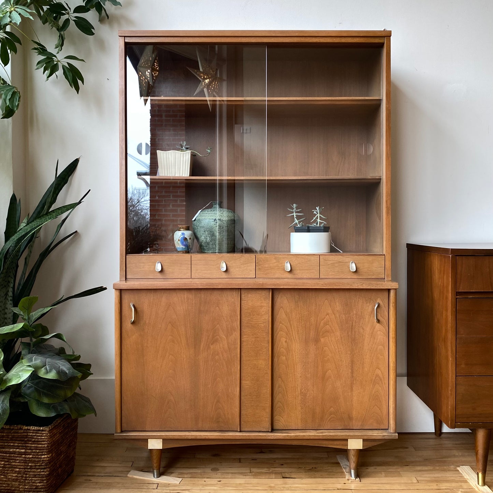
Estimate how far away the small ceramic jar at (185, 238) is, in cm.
185.4
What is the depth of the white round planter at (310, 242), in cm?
186.7
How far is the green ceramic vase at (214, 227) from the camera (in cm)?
186.7
